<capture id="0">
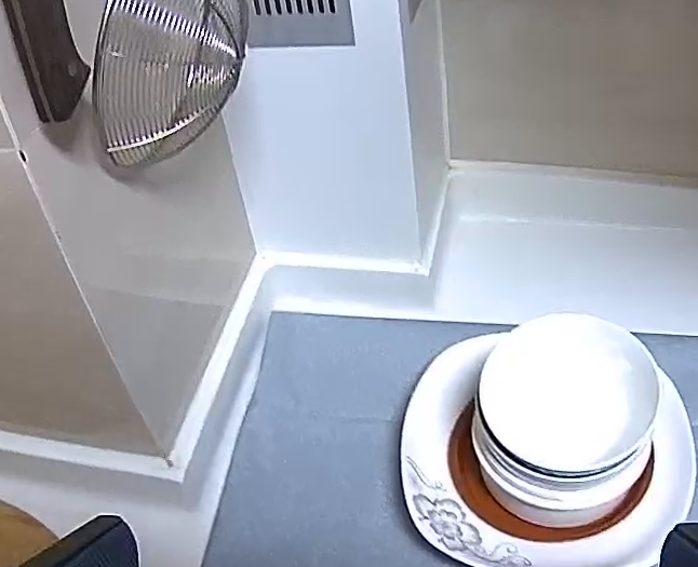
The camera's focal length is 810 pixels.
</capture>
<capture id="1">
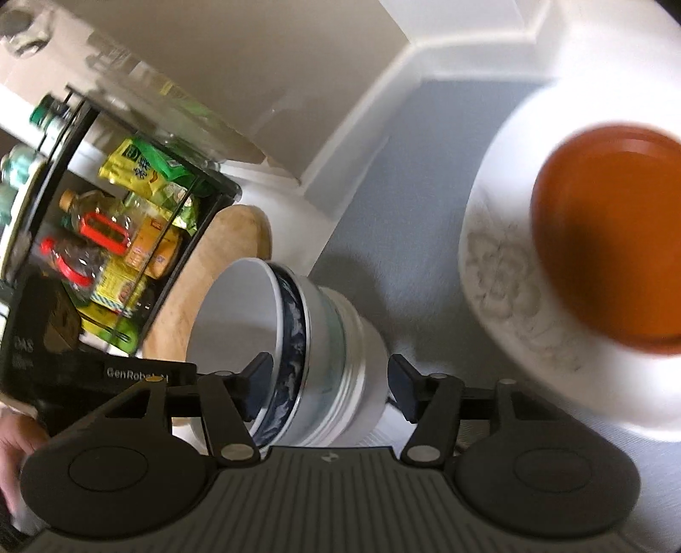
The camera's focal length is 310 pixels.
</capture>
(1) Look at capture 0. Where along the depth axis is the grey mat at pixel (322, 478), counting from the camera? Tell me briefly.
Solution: Roughly 23.1 inches from the viewpoint.
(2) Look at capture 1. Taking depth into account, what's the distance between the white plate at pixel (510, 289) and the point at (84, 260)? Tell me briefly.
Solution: Close to 24.0 inches.
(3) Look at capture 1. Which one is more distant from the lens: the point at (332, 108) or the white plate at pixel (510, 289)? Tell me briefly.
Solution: Probably the point at (332, 108).
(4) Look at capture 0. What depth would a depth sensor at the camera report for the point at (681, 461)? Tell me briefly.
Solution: Close to 20.9 inches.
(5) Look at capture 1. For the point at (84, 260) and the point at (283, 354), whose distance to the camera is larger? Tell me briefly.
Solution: The point at (84, 260), by depth.
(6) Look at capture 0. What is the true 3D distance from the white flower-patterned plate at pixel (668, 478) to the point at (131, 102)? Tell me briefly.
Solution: Approximately 16.9 inches.
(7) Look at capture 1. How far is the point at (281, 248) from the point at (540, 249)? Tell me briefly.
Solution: 10.7 inches or so.
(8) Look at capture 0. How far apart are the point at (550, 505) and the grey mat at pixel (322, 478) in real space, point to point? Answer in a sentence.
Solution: My estimate is 6.9 inches.
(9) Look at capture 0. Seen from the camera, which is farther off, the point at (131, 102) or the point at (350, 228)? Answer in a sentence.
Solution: The farther one is the point at (350, 228).
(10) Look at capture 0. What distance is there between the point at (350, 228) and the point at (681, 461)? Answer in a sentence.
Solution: It's about 12.6 inches.
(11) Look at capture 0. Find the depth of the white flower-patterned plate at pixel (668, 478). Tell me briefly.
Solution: 20.7 inches.
